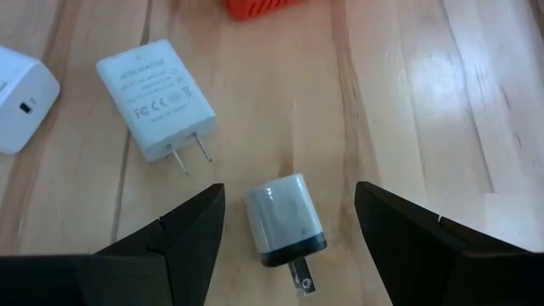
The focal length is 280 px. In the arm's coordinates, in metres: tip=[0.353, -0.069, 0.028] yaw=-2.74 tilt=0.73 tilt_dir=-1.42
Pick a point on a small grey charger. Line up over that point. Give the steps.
Small grey charger: pixel (285, 218)
Going straight down, the gripper lands at: (287, 206)
Gap right in the image: about -0.001 m
Gap up in the image: about -0.006 m
Image right, in the arm's axes = (cos(yaw), sin(yaw)) = (cos(-2.74), sin(-2.74)) = (-0.920, -0.391)
Image up, in the arm's axes = (-sin(yaw), cos(yaw)) = (0.391, -0.920)
Move = gap right * image right + gap up * image up = -0.001 * (-0.920, -0.391) + (-0.006) * (0.391, -0.920) = (-0.001, 0.006) m
Target = tip + move = (0.353, -0.069) + (-0.001, 0.006) = (0.352, -0.063) m
Distance to move = sqrt((-0.001)^2 + 0.006^2) = 0.006 m
Lined up before the move (within 0.02 m)? 0.006 < 0.02, so yes
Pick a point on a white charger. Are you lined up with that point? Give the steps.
White charger: pixel (156, 97)
Going straight down, the gripper lands at: (287, 206)
Gap right in the image: about -0.061 m
Gap up in the image: about 0.044 m
Image right, in the arm's axes = (cos(yaw), sin(yaw)) = (cos(-2.74), sin(-2.74)) = (-0.920, -0.391)
Image up, in the arm's axes = (-sin(yaw), cos(yaw)) = (0.391, -0.920)
Move = gap right * image right + gap up * image up = -0.061 * (-0.920, -0.391) + 0.044 * (0.391, -0.920) = (0.073, -0.017) m
Target = tip + move = (0.353, -0.069) + (0.073, -0.017) = (0.426, -0.086) m
Distance to move = sqrt(0.073^2 + (-0.017)^2) = 0.075 m
Lined up (within 0.02 m)? 0.075 >= 0.02, so no
